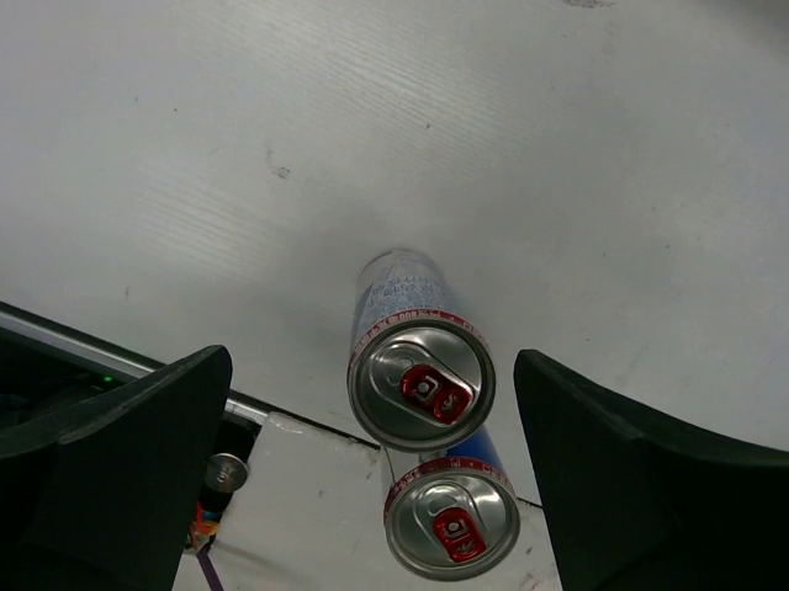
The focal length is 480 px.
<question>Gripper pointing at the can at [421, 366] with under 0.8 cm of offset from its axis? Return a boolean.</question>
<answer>false</answer>
